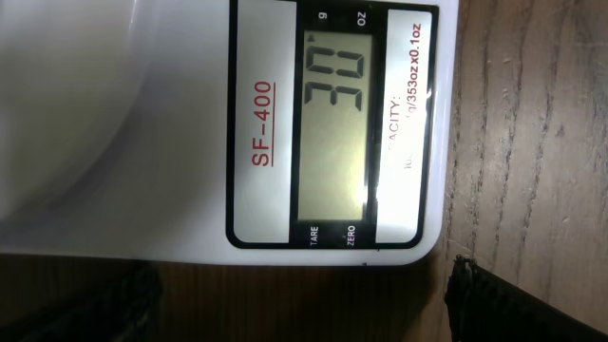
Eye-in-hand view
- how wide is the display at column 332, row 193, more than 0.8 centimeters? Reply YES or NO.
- YES.
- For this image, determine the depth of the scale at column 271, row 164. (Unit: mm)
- It's 86 millimeters away.
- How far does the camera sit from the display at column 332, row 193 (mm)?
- Its depth is about 88 millimeters.
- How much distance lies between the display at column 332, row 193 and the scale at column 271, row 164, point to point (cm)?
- Looks like 1.9 centimeters.
